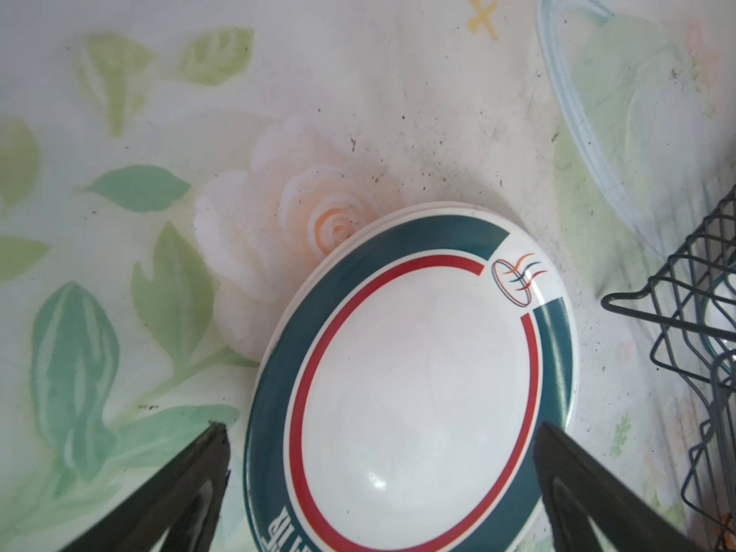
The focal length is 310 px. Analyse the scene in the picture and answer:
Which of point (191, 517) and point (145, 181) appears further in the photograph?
point (145, 181)

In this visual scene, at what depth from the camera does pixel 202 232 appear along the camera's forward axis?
4.82 inches

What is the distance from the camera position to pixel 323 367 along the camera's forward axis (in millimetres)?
134

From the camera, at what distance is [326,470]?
5.58 inches

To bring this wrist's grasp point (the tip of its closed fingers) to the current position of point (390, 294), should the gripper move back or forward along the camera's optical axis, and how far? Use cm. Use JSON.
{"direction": "forward", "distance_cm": 4.9}

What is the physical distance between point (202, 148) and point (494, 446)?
20.6 cm

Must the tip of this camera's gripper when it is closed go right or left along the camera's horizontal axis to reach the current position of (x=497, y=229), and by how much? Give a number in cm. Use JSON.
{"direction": "right", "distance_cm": 6.0}

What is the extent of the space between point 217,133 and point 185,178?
20mm

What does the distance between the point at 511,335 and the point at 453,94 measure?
128 millimetres

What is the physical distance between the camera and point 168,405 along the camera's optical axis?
125 mm

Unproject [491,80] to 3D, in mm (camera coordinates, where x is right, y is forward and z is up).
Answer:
(69, 164, 101)

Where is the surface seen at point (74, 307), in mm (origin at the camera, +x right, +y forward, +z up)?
(-99, 111, -10)

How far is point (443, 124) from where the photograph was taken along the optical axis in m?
0.16

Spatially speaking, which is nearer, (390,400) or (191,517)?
(191,517)

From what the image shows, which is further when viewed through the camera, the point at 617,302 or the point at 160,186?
the point at 617,302

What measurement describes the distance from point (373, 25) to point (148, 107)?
0.10m

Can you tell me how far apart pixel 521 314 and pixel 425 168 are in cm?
9.4

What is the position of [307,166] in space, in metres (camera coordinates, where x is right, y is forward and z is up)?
(-0.026, 0.134, 0.044)

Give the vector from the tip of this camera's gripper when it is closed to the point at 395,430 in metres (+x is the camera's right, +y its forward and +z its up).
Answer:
(0.010, 0.065, -0.026)

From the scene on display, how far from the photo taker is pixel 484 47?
160 millimetres

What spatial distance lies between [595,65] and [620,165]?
2.66 inches

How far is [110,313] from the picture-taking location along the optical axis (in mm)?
115

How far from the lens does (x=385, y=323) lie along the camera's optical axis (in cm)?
14.9

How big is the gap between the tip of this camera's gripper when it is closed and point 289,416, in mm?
46

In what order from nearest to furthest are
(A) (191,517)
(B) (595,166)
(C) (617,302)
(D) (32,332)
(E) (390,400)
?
1. (A) (191,517)
2. (D) (32,332)
3. (E) (390,400)
4. (B) (595,166)
5. (C) (617,302)

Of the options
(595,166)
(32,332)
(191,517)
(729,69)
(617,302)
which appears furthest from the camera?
(729,69)

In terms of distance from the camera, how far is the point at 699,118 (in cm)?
24.8
